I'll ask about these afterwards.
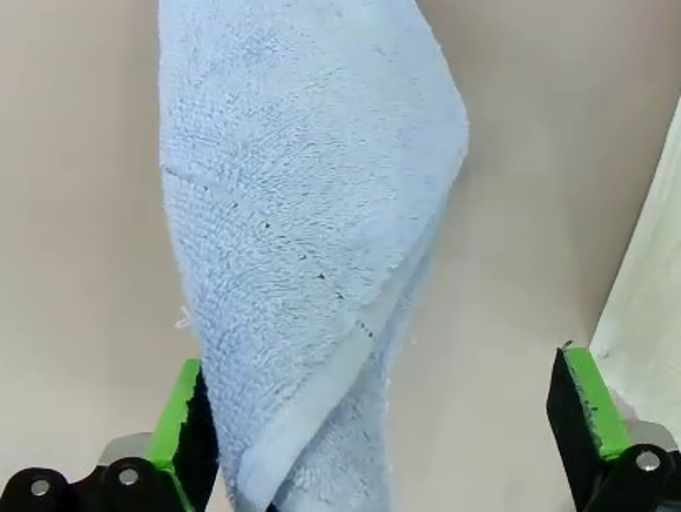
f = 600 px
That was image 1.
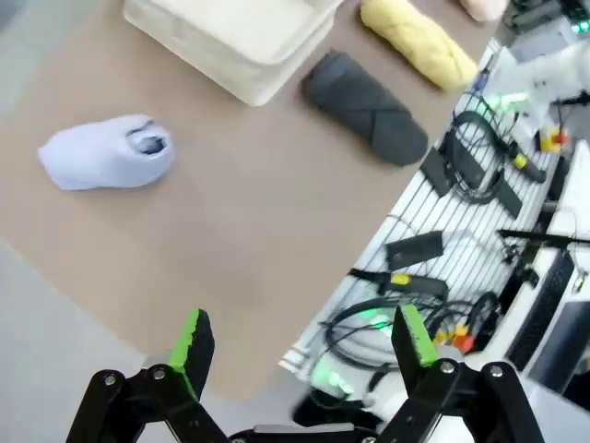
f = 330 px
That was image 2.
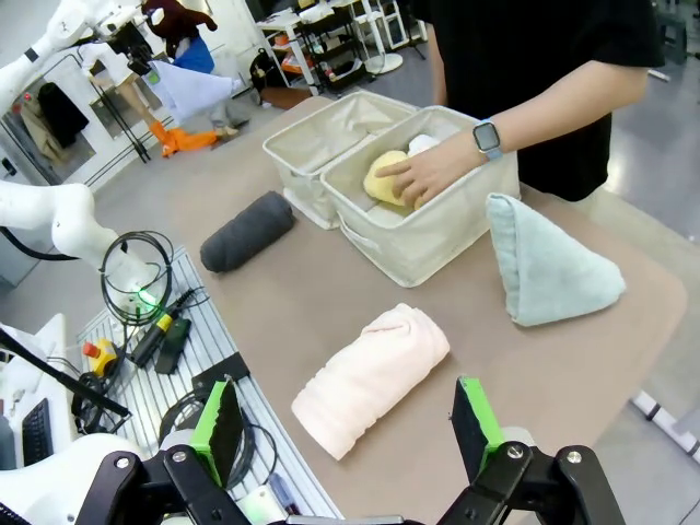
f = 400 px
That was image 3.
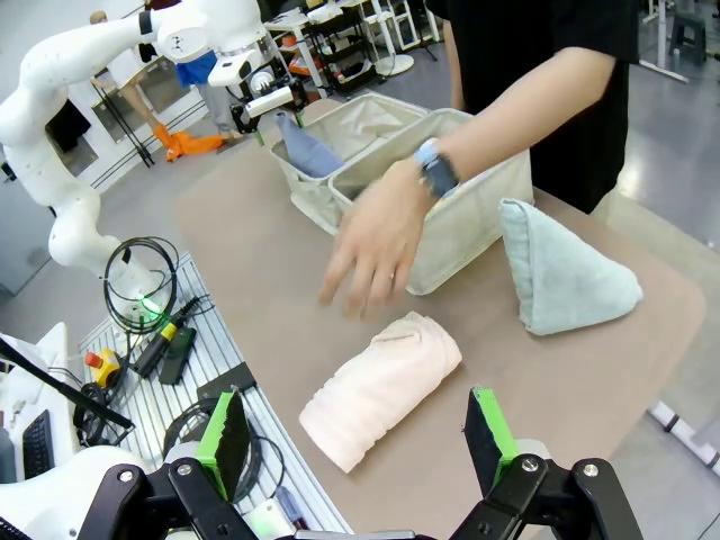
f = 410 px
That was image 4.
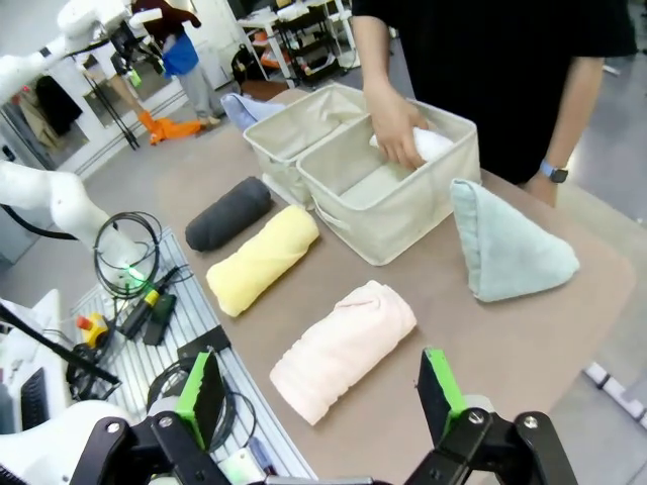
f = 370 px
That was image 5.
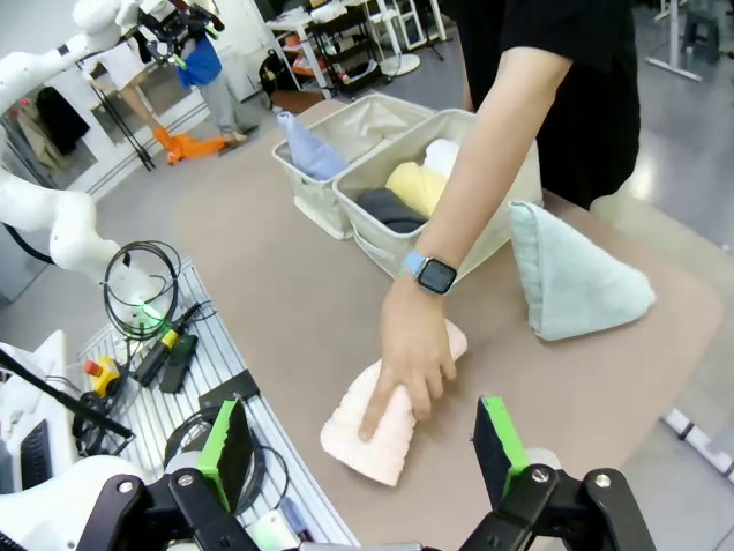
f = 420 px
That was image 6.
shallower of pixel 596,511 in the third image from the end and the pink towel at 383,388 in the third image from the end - Pixel 596,511 in the third image from the end
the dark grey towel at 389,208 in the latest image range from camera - 66.4 cm
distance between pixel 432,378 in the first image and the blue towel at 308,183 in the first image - 19.8 cm
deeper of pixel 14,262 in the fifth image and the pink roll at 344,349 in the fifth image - Pixel 14,262 in the fifth image
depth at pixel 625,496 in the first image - 8.6 cm
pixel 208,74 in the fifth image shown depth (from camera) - 390.3 cm
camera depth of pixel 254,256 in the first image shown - 13.5 cm
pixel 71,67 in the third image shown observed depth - 293.1 cm
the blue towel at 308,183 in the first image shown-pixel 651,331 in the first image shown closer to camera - The blue towel at 308,183 in the first image shown
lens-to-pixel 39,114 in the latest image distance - 294.2 cm
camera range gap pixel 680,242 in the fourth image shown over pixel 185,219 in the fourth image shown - 42.5 cm
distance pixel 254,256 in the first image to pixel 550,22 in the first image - 18.2 cm
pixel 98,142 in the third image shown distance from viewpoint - 354.7 cm
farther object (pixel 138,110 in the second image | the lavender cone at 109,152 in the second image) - Pixel 138,110 in the second image
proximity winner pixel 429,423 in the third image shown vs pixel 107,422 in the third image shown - Pixel 429,423 in the third image shown
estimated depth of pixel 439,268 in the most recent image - 45.8 cm
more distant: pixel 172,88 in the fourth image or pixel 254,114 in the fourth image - Pixel 172,88 in the fourth image
